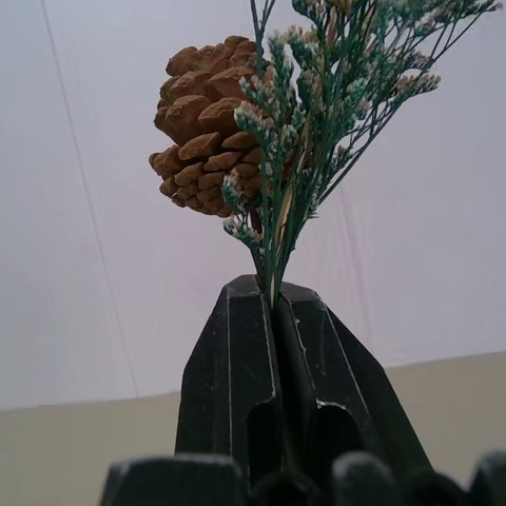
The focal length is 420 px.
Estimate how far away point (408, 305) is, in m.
0.59
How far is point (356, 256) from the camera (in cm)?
60.1
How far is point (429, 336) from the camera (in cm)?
59.4
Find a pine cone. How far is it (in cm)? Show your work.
Position in the image: (200, 95)
Edge pixels: (200, 48), (206, 213)
Size in the image = sqrt((206 - 200)**2 + (213 - 48)**2) = 165 px
Real size ~ 4.0 cm
Depth = focal length * real size / size in the image = 420 * 4.0 / 165 = 10.2 cm
